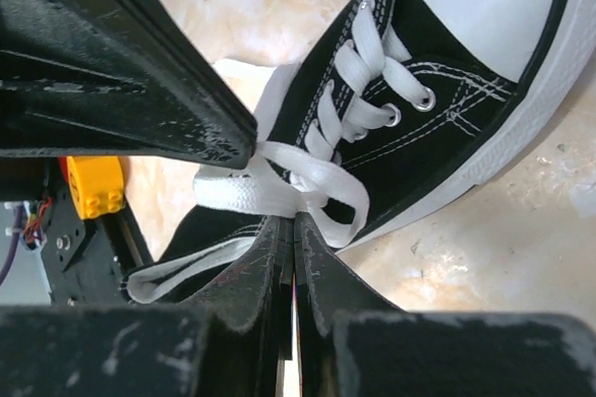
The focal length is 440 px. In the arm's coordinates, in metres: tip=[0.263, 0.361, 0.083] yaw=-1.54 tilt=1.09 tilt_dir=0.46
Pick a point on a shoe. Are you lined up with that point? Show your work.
Shoe: pixel (425, 89)
Where the gripper would land if it went straight down: (341, 218)
Gap right in the image: about 0.034 m
Gap up in the image: about 0.046 m
Image right, in the arm's axes = (cos(yaw), sin(yaw)) = (cos(-1.54), sin(-1.54)) = (0.031, -1.000)
Image up, in the arm's axes = (-sin(yaw), cos(yaw)) = (1.000, 0.031)
Move = gap right * image right + gap up * image up = 0.034 * (0.031, -1.000) + 0.046 * (1.000, 0.031) = (0.047, -0.033) m
Goal = tip + move = (0.263, 0.361) + (0.047, -0.033) = (0.310, 0.328) m
Distance to move = sqrt(0.047^2 + (-0.033)^2) = 0.057 m
Lined up (within 0.02 m)? 0.057 >= 0.02, so no
